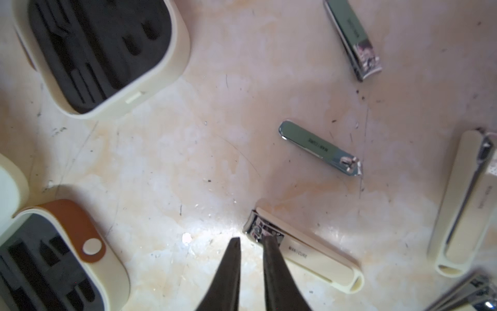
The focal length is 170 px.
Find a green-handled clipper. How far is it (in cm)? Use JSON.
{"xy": [314, 145], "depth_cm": 11.8}
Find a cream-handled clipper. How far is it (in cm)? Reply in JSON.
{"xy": [301, 248], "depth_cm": 12.9}
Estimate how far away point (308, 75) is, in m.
0.122
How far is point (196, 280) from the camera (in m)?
0.140
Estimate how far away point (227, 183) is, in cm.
13.3
